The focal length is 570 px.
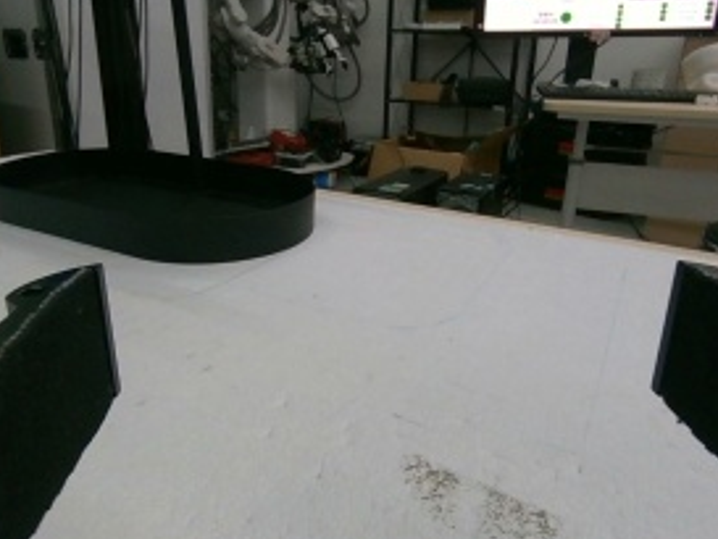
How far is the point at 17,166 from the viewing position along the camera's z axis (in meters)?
0.494

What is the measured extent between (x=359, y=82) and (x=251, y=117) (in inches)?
25.31

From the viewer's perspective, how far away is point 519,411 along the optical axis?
0.216 metres

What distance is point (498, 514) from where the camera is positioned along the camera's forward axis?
170 mm

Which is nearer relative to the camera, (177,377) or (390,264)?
(177,377)

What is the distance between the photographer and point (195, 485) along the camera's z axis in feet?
0.580

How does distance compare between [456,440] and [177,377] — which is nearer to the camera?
[456,440]

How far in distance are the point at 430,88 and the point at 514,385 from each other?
110.09 inches

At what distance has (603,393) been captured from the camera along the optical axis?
9.02 inches

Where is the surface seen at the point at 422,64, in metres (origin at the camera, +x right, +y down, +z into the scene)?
(0.327, -1.078, 3.011)

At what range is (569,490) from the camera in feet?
0.587

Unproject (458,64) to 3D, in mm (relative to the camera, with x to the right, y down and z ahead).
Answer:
(511, -1060, 2972)

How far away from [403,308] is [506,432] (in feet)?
0.331

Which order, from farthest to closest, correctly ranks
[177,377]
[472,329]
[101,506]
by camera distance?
[472,329] > [177,377] > [101,506]

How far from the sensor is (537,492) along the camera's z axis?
0.178m

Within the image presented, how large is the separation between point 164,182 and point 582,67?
156.3cm

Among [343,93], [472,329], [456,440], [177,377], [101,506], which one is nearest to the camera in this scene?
[101,506]

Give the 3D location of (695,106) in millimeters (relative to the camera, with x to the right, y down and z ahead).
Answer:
(732, -357, 1286)

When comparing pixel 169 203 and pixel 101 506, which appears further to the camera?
pixel 169 203

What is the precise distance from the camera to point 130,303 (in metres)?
0.298

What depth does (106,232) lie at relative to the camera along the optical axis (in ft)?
1.210

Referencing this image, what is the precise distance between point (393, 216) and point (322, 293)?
160 millimetres

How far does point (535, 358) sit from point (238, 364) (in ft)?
0.420
